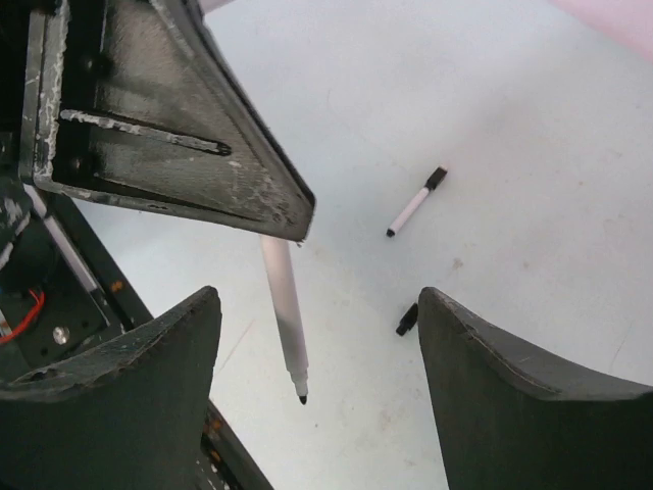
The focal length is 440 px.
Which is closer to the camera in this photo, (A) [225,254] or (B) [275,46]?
(A) [225,254]

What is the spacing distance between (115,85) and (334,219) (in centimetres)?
34.6

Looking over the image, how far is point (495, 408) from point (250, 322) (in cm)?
35.2

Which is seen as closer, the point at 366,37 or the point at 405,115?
the point at 405,115

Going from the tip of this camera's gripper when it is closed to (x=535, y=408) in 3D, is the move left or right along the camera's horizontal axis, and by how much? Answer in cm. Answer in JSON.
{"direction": "right", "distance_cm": 3.4}

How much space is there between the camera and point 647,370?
15.94 inches

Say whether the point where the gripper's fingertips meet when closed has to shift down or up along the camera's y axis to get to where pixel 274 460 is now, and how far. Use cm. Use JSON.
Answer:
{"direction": "down", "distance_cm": 16.1}

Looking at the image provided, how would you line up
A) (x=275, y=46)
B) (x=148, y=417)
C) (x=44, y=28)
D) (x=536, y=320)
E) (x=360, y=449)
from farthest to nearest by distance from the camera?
(x=275, y=46), (x=536, y=320), (x=360, y=449), (x=44, y=28), (x=148, y=417)

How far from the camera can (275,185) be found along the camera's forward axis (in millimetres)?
140

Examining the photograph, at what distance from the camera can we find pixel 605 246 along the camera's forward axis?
1.526 ft

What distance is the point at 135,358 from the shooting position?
87 mm

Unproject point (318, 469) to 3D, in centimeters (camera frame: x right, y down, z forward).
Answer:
(-0.6, 18.5, 36.0)

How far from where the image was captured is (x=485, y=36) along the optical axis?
0.619m

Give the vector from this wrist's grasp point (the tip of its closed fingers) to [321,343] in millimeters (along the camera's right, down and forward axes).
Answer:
(-2, 73, 259)

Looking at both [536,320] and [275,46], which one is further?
[275,46]

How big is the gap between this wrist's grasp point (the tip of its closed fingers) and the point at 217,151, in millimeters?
58

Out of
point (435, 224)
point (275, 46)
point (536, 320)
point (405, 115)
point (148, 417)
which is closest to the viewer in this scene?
point (148, 417)

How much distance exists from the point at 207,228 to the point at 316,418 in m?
0.220

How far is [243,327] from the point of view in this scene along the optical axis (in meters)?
0.414

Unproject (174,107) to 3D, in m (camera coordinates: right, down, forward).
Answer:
(-0.047, -0.042, 0.134)

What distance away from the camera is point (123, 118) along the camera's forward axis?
5.16 inches

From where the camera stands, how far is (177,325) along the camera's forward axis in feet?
0.352

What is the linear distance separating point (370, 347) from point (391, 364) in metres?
0.024

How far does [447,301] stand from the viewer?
0.415 feet

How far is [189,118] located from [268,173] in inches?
1.16

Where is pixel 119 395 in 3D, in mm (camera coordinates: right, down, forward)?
(-35, 26, 74)

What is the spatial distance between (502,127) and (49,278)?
528mm
